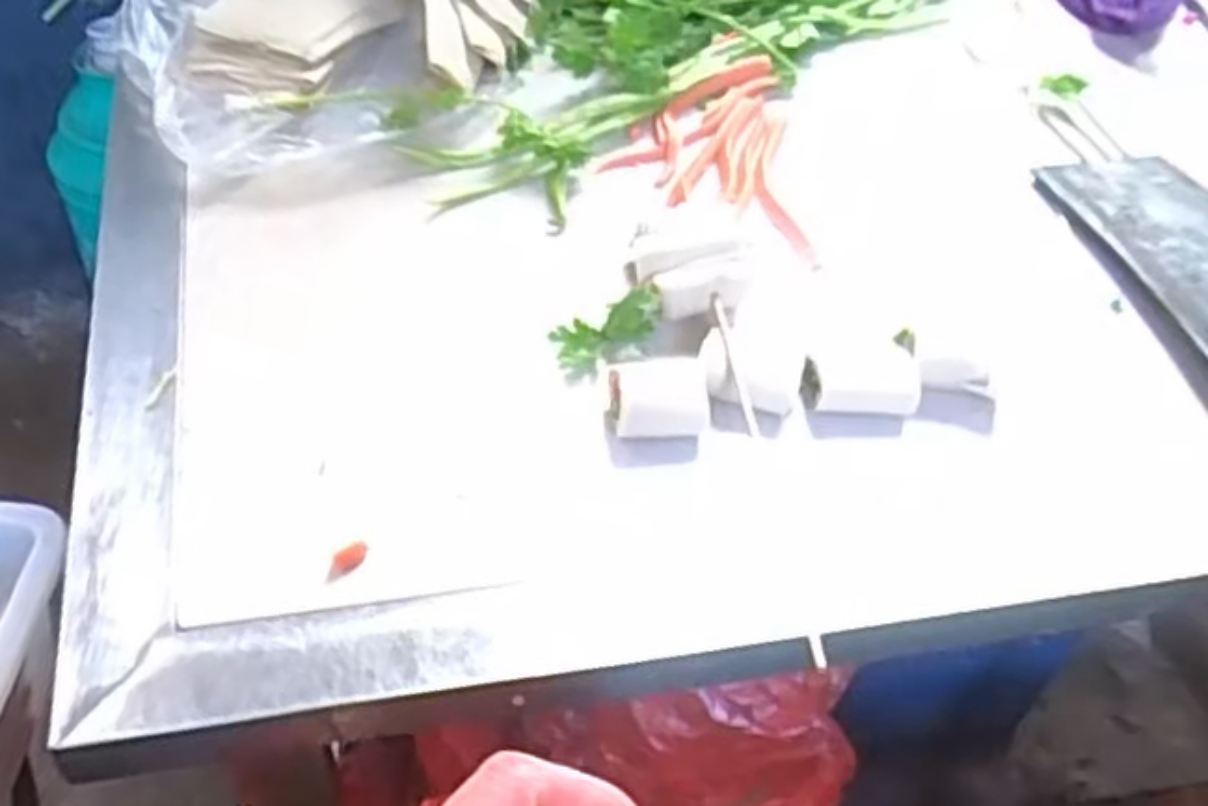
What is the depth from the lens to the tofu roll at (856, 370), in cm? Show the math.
Opposite edges: (804, 376), (921, 376)
Actual size across the line of sight ≈ 4.6 cm
Size in the image = 921 - 804 = 117 px
Focal length ≈ 1170 px
Depth = focal length × actual size / size in the image = 1170 × 4.6 / 117 = 46.0 cm
